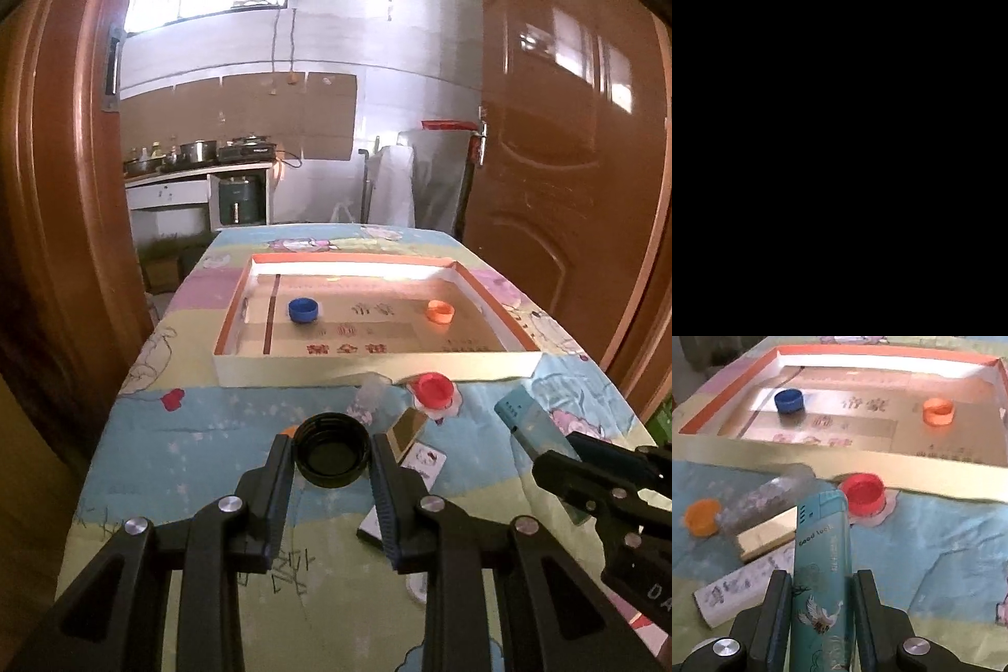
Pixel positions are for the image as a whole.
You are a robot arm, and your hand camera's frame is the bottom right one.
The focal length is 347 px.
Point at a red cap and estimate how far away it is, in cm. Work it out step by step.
Position in the image: (865, 494)
Endpoints: (857, 473), (873, 518)
Size in the image = √((873 - 857)² + (518 - 473)²) = 48 px
Physical size ≈ 3.5 cm
Depth = focal length · physical size / size in the image = 347 · 3.5 / 48 = 25.3 cm
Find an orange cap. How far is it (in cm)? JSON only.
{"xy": [702, 516], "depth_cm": 24.4}
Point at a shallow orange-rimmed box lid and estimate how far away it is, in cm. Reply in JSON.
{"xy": [977, 488], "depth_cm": 23.0}
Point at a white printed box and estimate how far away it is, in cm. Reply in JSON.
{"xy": [733, 592], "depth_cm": 19.3}
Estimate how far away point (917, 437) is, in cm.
29.8
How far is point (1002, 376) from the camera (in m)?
0.344
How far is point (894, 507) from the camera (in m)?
0.240
